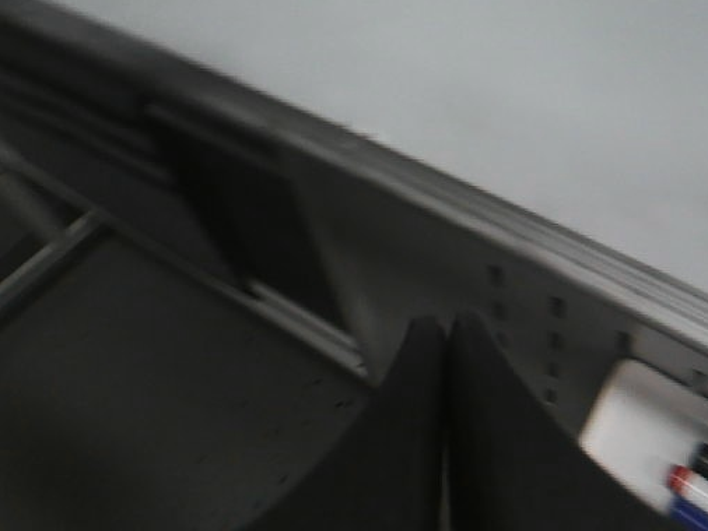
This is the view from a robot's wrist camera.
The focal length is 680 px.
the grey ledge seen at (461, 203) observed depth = 0.272 m
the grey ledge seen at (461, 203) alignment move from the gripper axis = 0.005 m right and 0.033 m down
